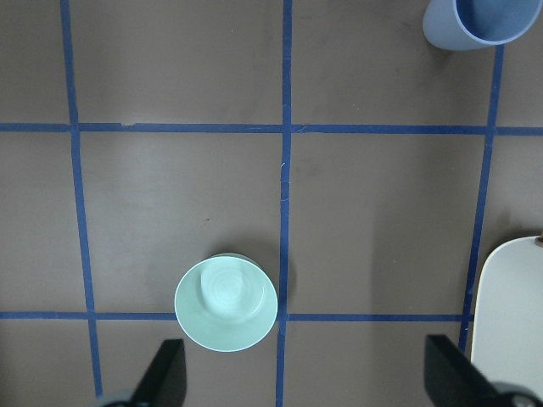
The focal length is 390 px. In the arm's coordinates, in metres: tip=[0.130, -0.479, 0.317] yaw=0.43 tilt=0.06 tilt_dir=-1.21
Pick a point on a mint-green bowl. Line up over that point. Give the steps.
Mint-green bowl: at (225, 304)
Where the gripper would land: (285, 210)
Offset right in the image ≈ -0.077 m
Offset up in the image ≈ -0.121 m
Image right, in the arm's axes = (cos(yaw), sin(yaw)) = (cos(0.43), sin(0.43)) = (0.909, 0.417)
Image up, in the arm's axes = (-sin(yaw), cos(yaw)) = (-0.417, 0.909)
Move = offset right × image right + offset up × image up = -0.077 × (0.909, 0.417) + (-0.121) × (-0.417, 0.909) = (-0.020, -0.142) m
Target = tip + move = (0.130, -0.479) + (-0.020, -0.142) = (0.110, -0.621) m
Length of the move = √((-0.020)² + (-0.142)²) = 0.143 m
Lined up before moving (within 0.02 m)? 0.143 ≥ 0.02, so no
